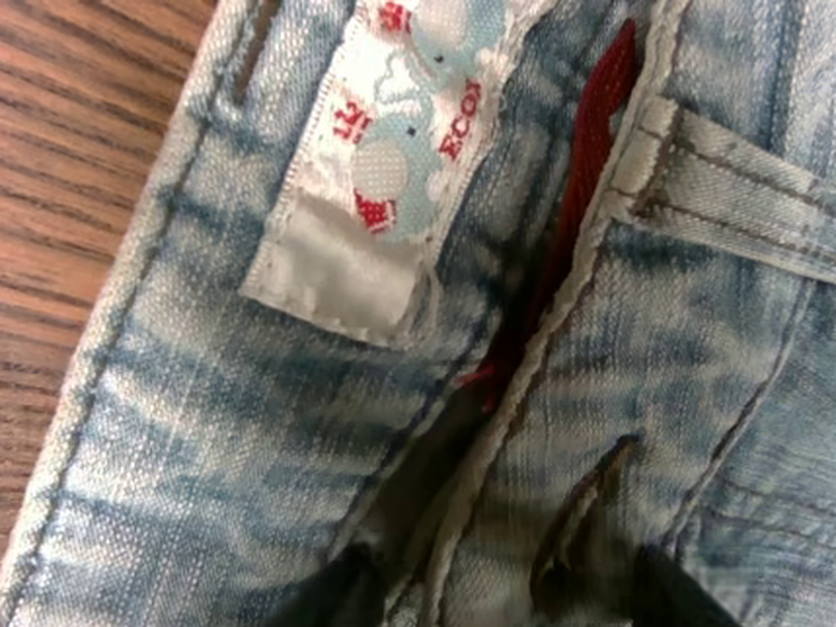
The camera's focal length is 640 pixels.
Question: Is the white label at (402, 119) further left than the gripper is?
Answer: yes

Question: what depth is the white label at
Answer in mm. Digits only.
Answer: 68

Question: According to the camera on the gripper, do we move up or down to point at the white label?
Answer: up

